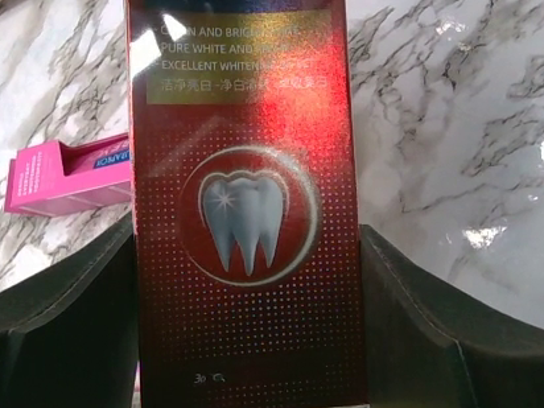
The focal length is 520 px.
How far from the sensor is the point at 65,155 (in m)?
0.306

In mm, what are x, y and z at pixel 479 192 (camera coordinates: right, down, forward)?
(92, -5, 228)

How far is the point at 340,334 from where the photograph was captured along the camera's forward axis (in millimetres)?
88

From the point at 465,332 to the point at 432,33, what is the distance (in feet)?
0.703

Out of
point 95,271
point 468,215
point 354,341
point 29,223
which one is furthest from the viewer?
point 29,223

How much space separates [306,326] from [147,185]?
1.91 inches

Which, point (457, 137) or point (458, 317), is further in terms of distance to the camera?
point (457, 137)

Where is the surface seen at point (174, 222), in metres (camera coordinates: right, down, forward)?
(-0.022, 0.004, 0.118)

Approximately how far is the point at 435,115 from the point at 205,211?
0.162m

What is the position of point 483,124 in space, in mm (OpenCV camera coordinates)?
(97, -36, 233)

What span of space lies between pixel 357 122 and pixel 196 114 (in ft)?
0.508

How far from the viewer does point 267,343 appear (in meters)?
0.119

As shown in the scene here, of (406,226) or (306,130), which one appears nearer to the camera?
(306,130)

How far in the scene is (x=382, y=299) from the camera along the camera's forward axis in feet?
0.300

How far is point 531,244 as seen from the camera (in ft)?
0.703

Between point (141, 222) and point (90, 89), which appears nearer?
point (141, 222)

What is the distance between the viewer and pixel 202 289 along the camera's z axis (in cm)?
11.8

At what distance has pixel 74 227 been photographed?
0.325 m

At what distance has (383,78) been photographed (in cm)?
26.0

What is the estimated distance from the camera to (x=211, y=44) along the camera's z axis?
121mm

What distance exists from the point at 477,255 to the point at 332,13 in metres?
0.140

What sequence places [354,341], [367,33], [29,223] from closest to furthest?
1. [354,341]
2. [367,33]
3. [29,223]
